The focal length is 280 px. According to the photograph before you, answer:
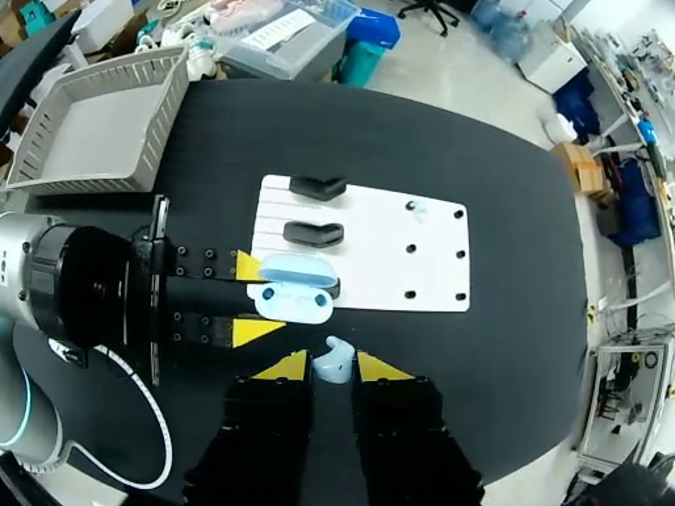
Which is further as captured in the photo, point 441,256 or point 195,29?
point 195,29

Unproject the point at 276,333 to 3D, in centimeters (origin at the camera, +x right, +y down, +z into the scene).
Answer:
(-7.3, 9.6, 31.6)

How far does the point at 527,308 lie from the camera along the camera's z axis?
39.0cm

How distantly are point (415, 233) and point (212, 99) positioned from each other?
37.9 cm

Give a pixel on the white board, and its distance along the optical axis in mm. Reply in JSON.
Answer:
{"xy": [434, 254], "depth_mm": 364}

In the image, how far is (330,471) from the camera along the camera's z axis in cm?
29.0

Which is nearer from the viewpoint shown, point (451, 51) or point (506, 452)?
point (506, 452)

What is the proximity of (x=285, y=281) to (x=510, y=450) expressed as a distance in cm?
52.0

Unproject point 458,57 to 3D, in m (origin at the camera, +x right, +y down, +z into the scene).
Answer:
(0.959, -1.528, 1.618)

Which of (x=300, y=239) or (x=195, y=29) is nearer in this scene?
(x=300, y=239)

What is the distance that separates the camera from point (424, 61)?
1.519 meters

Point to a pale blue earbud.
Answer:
(331, 359)

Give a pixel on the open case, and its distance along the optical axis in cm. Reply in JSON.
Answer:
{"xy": [296, 288], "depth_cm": 17.3}

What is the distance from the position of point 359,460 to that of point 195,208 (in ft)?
1.335

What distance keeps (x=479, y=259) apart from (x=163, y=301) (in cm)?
40.7

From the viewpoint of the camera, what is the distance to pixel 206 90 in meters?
0.366

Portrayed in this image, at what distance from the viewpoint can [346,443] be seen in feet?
0.996

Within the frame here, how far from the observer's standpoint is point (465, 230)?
0.382m

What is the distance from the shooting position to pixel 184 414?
27.2 cm

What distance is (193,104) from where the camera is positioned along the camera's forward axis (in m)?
0.356
